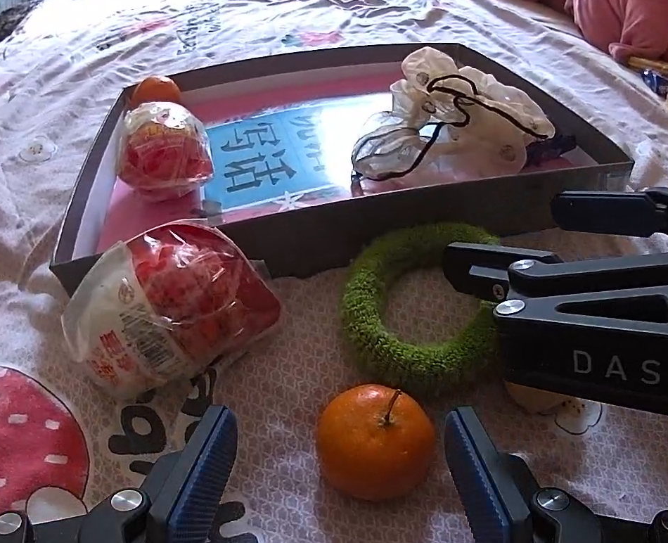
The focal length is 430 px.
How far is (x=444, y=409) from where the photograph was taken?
14.4cm

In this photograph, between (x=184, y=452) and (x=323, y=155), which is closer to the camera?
(x=184, y=452)

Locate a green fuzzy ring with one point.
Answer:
(408, 312)

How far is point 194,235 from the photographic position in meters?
0.14

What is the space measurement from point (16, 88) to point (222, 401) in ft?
1.68

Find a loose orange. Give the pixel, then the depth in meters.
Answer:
(377,442), 0.119 meters

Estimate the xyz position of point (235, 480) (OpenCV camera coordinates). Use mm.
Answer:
(-33, 69, 129)

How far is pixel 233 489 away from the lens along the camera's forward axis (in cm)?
12.7

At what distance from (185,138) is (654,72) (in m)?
0.61

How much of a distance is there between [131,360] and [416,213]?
0.12 metres

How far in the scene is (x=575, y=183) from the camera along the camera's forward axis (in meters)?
0.19

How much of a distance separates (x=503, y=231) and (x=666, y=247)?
10.6 centimetres

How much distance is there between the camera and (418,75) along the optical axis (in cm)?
20.1

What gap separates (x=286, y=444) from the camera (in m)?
0.14

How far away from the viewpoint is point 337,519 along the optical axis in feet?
0.39

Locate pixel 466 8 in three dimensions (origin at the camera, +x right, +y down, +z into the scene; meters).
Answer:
(0.201, -0.412, 0.564)

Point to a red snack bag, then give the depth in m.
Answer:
(176, 305), 0.122 m

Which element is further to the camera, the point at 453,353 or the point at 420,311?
the point at 420,311

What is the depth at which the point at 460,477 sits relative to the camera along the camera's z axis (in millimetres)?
95

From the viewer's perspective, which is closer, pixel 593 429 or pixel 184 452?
pixel 184 452
